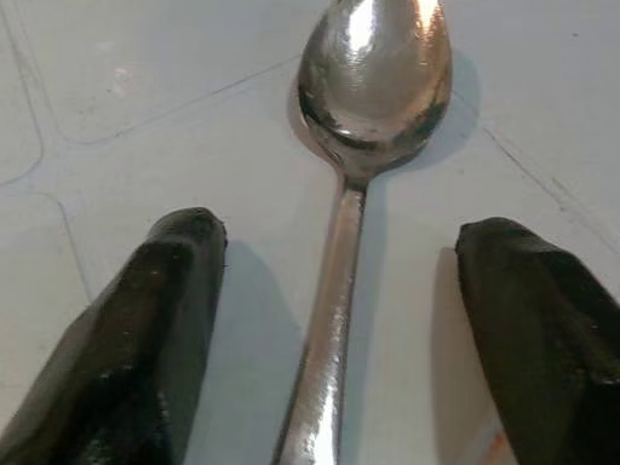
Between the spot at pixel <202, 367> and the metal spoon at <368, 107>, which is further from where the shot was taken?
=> The metal spoon at <368, 107> lies farther out.
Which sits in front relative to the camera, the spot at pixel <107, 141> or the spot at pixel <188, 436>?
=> Pretty sure it's the spot at pixel <188, 436>.
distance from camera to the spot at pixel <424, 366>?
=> I'd estimate 9.4 cm.
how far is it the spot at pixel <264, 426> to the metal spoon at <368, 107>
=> About 7.4 cm, straight-line.
